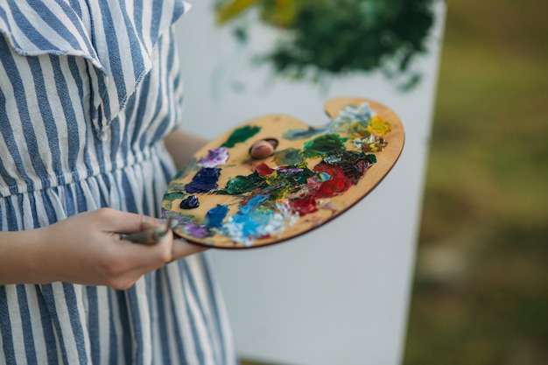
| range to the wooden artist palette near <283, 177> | 86.4 centimetres |
